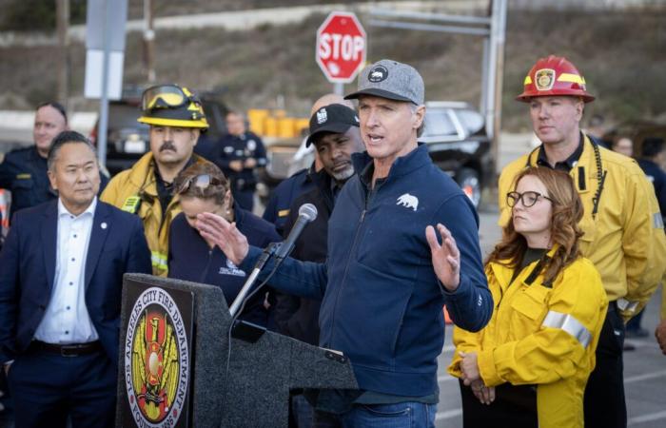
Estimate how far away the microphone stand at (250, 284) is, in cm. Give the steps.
Opposite edges: (274, 242), (230, 315)
Real span parallel to the image plane: about 29.0 cm
Apparent span = sqrt((274 - 230)^2 + (315 - 242)^2) = 85 px
Focal length: about 1050 px
Depth = focal length * real span / apparent span = 1050 * 29.0 / 85 = 358.2 cm
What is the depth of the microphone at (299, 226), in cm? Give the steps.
Opposite edges: (312, 203), (280, 259)
Real span parallel to the image plane: about 22.2 cm
Apparent span = sqrt((312 - 280)^2 + (259 - 203)^2) = 64 px
Depth = focal length * real span / apparent span = 1050 * 22.2 / 64 = 364.2 cm
